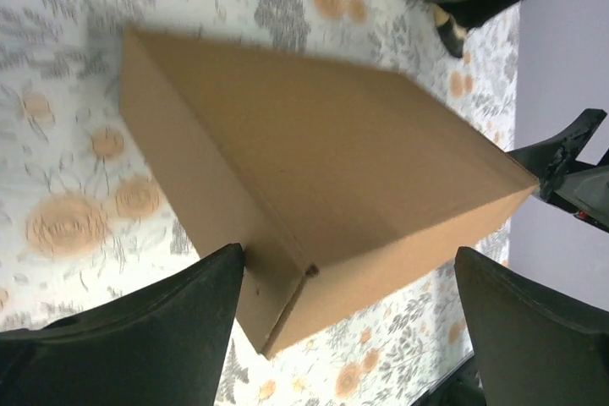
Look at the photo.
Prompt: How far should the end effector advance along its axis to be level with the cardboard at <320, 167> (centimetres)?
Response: 4.2 cm

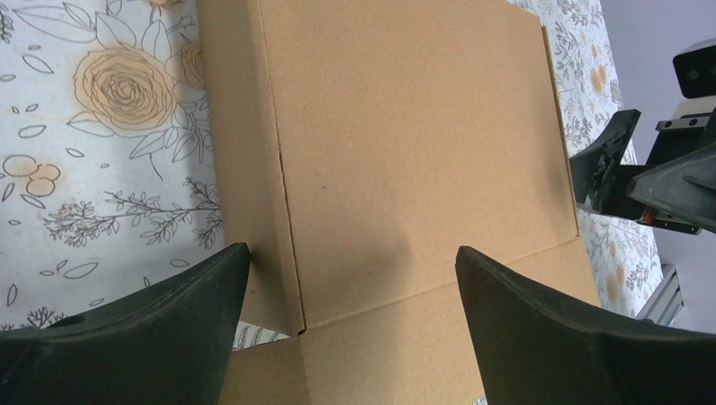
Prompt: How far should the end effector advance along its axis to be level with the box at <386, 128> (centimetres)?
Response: 5.6 cm

